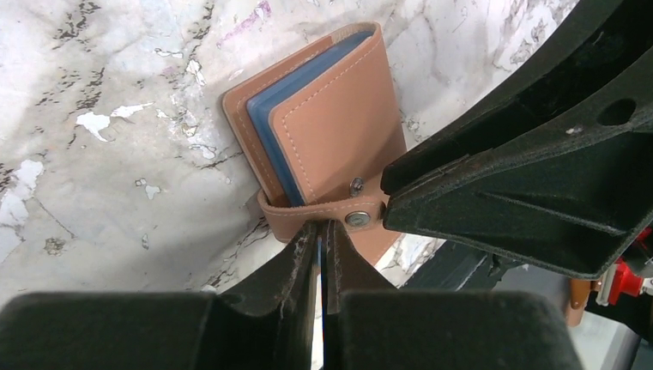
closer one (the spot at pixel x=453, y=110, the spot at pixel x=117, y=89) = spot at pixel x=117, y=89
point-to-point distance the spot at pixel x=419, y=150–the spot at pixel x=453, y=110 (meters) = 0.12
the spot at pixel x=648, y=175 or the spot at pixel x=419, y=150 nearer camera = spot at pixel x=648, y=175
